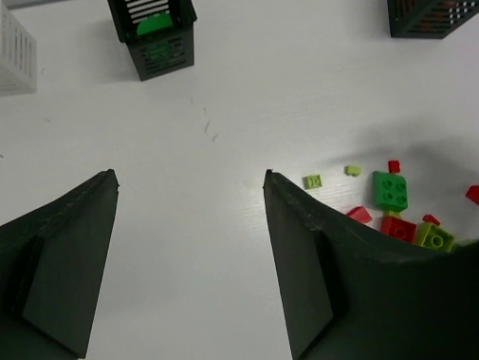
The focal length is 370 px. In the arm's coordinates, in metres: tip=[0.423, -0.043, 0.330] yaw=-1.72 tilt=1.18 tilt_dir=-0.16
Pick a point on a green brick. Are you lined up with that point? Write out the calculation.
Green brick: at (390, 197)
Spot straight below the gripper: (197, 227)
Error right in the image ~ 0.227 m
Error up in the image ~ 0.030 m
Image right, in the arm's axes = (cos(yaw), sin(yaw)) = (cos(-1.72), sin(-1.72)) = (-0.149, -0.989)
Image up, in the arm's axes = (-sin(yaw), cos(yaw)) = (0.989, -0.149)
Move = error right * image right + error up * image up = 0.227 * (-0.149, -0.989) + 0.030 * (0.989, -0.149) = (-0.004, -0.229) m
New position = tip + move = (0.423, -0.043) + (-0.004, -0.229) = (0.419, -0.272) m
Distance to move = sqrt((-0.004)**2 + (-0.229)**2) = 0.229 m
Lined up (within 0.02 m)? 0.229 >= 0.02, so no
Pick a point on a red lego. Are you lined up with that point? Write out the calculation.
Red lego: at (398, 228)
Spot straight below the gripper: (197, 227)
Error right in the image ~ 0.238 m
Error up in the image ~ -0.006 m
Image right, in the arm's axes = (cos(yaw), sin(yaw)) = (cos(-1.72), sin(-1.72)) = (-0.149, -0.989)
Image up, in the arm's axes = (-sin(yaw), cos(yaw)) = (0.989, -0.149)
Move = error right * image right + error up * image up = 0.238 * (-0.149, -0.989) + (-0.006) * (0.989, -0.149) = (-0.041, -0.234) m
New position = tip + move = (0.423, -0.043) + (-0.041, -0.234) = (0.382, -0.277) m
Distance to move = sqrt((-0.041)**2 + (-0.234)**2) = 0.238 m
Lined up (within 0.02 m)? 0.238 >= 0.02, so no
